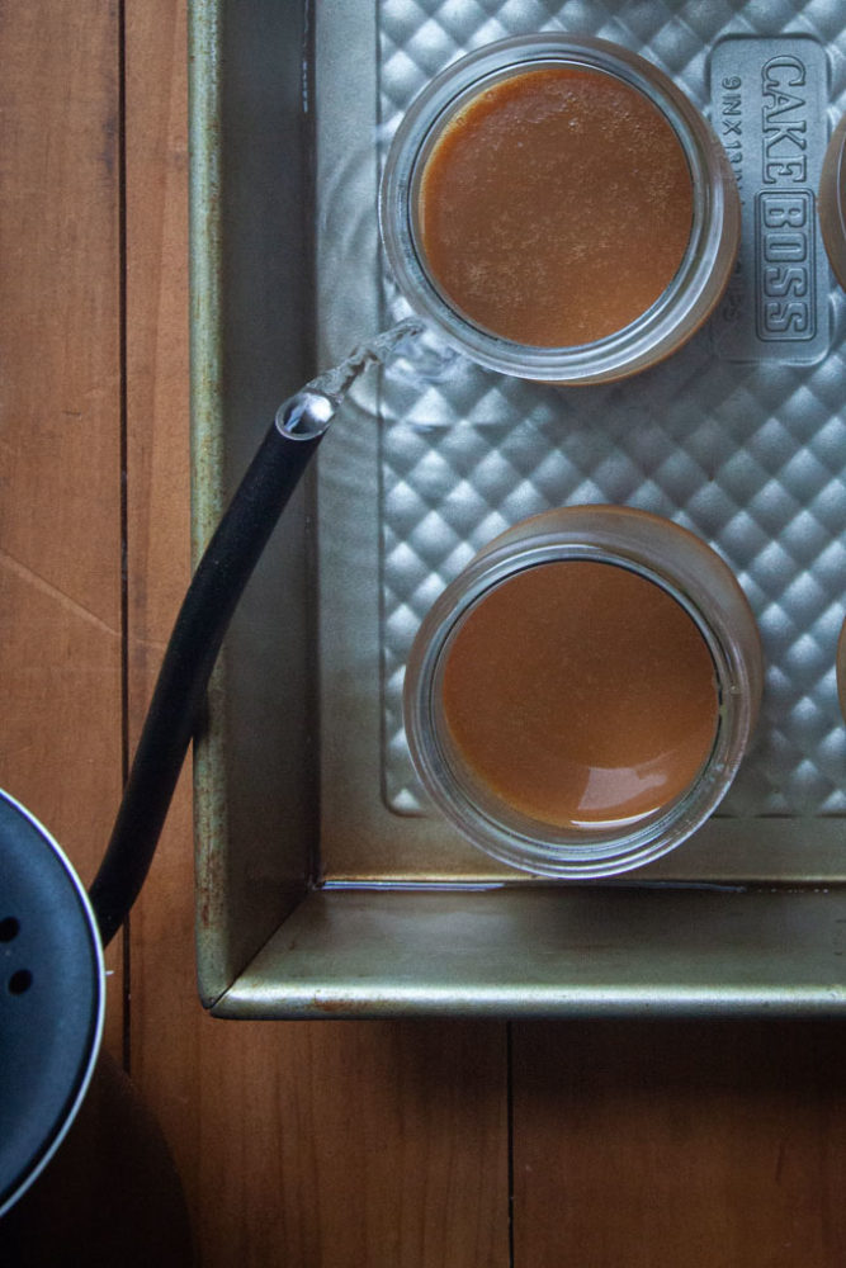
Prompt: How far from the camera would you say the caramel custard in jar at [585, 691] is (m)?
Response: Approximately 0.386 m

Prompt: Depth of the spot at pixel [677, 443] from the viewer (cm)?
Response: Approximately 40.5 cm

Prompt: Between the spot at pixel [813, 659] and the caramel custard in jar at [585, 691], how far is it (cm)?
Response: Approximately 5.4 cm

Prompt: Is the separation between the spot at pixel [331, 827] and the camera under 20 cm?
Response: No

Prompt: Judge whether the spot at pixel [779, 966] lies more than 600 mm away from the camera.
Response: No

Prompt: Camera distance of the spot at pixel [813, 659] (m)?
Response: Approximately 0.403 m

